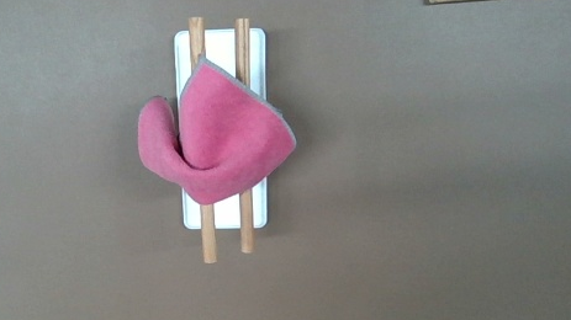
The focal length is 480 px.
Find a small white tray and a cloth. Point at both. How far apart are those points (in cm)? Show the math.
Small white tray: at (220, 40), depth: about 55.7 cm
Cloth: at (236, 137), depth: about 46.2 cm
Gap in the image plane: about 13.0 cm
Depth gap = 55.7 - 46.2 = 9.5 cm
Total distance = sqrt(gap in the image plane^2 + depth gap^2) = sqrt(13.0^2 + 9.5^2) = 16.1 cm
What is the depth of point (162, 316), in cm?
65.5
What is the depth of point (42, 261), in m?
0.639
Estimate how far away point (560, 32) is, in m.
0.548
